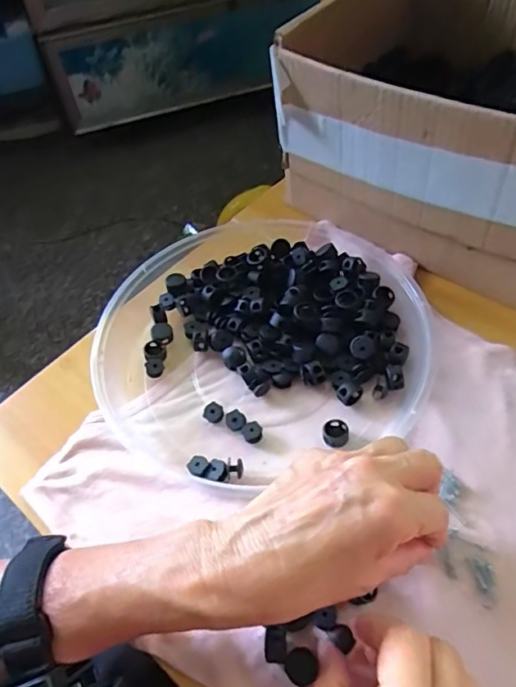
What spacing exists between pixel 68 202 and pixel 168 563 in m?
1.26

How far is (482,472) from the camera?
1.072 ft

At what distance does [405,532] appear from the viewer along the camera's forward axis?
234 mm

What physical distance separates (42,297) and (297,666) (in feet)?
3.54

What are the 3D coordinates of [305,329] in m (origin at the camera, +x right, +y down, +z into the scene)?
(0.035, -0.010, 0.383)

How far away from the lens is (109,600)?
0.24 metres

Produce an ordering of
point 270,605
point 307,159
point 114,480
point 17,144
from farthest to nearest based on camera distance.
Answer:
point 17,144 → point 307,159 → point 114,480 → point 270,605

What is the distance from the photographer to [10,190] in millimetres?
1417

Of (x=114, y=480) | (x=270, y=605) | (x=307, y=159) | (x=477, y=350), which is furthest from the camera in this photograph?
(x=307, y=159)

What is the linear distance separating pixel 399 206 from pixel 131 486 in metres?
0.28

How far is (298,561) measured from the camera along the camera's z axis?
225 mm

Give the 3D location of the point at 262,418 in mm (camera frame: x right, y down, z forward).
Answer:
(3, 52, 365)

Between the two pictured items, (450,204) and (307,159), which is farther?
(307,159)

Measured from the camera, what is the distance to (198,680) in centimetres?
27.1

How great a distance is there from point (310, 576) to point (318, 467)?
5.2 centimetres

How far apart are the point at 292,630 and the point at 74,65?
4.545 ft

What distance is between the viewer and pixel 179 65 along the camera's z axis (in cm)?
133.7

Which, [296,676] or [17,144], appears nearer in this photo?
[296,676]

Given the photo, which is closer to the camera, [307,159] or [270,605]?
[270,605]

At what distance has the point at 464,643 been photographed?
27.4 cm

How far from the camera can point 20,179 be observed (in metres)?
1.42

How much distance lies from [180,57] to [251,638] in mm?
1371

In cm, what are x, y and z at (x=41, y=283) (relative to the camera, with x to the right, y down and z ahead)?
(-48.7, -13.5, 118.2)
